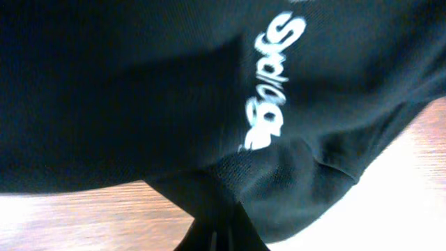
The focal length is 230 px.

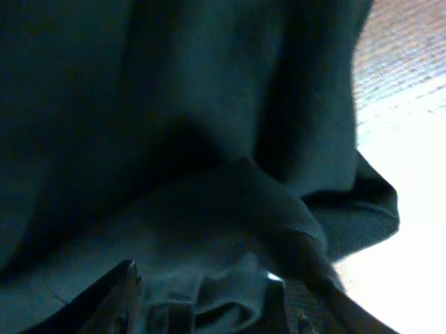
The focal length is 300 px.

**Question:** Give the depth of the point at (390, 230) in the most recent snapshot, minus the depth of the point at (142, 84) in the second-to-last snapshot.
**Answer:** 4.1 cm

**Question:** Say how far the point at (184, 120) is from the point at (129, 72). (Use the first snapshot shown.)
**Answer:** approximately 3.4 cm

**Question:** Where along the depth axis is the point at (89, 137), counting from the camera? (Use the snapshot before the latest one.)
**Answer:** approximately 10.9 cm

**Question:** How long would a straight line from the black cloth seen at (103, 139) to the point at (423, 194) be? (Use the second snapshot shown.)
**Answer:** approximately 15.5 cm

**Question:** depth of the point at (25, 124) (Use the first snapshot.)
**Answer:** approximately 10.4 cm

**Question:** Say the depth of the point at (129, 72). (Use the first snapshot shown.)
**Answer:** approximately 10.6 cm

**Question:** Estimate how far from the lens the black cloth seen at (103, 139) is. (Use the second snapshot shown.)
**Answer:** approximately 13.7 cm

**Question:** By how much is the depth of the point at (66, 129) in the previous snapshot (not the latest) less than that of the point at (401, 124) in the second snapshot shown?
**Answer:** 3.1 cm

